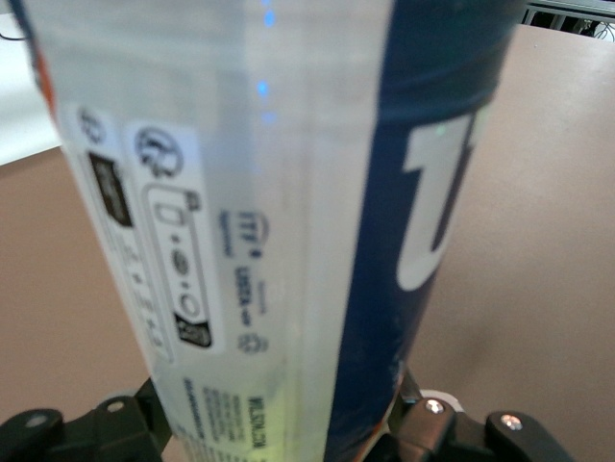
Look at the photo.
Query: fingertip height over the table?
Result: 0.057 meters
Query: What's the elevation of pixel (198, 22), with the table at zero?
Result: 0.199 meters
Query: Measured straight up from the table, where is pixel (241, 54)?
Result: 0.196 meters
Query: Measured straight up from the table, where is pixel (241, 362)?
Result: 0.138 meters
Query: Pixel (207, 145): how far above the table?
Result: 0.183 meters
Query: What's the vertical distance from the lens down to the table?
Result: 0.213 meters
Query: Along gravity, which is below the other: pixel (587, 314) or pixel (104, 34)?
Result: pixel (587, 314)
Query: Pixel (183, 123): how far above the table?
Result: 0.186 meters
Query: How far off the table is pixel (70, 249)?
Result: 0.000 meters
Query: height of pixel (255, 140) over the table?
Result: 0.184 meters
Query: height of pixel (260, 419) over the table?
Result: 0.120 meters
